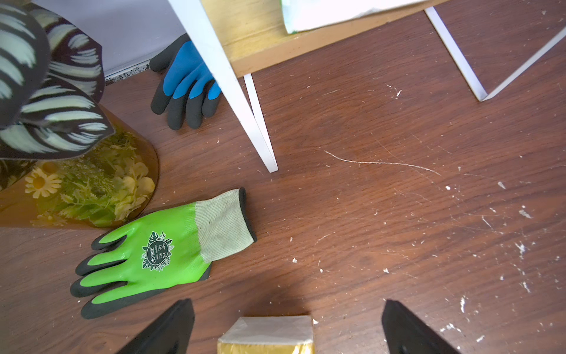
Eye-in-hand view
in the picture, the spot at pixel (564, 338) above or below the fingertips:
below
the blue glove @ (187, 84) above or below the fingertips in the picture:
above
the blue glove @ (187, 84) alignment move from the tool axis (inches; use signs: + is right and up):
[-5, 3]
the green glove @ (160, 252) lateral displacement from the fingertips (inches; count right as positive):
-6
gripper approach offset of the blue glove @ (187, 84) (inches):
10
